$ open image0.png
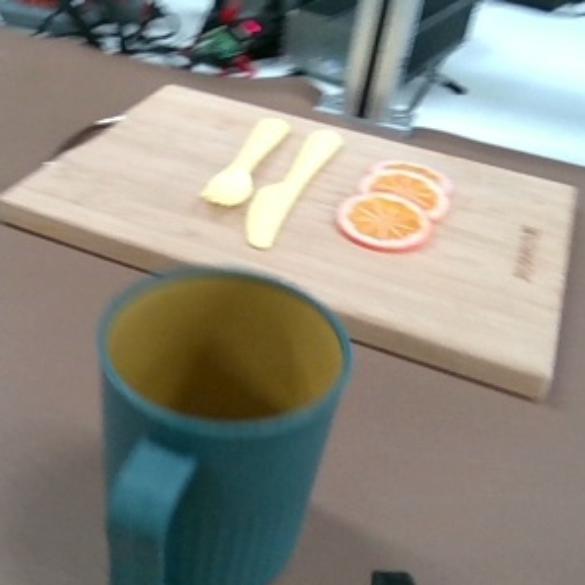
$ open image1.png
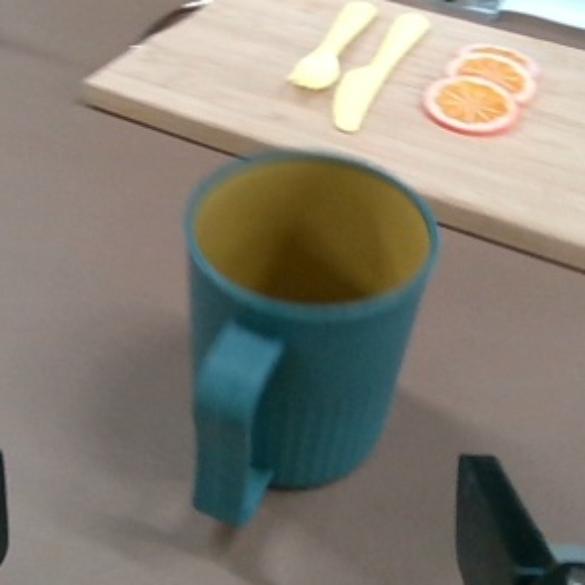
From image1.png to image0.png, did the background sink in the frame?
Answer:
yes
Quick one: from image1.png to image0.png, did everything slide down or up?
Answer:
down
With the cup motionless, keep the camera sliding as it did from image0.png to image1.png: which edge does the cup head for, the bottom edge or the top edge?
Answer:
the top edge
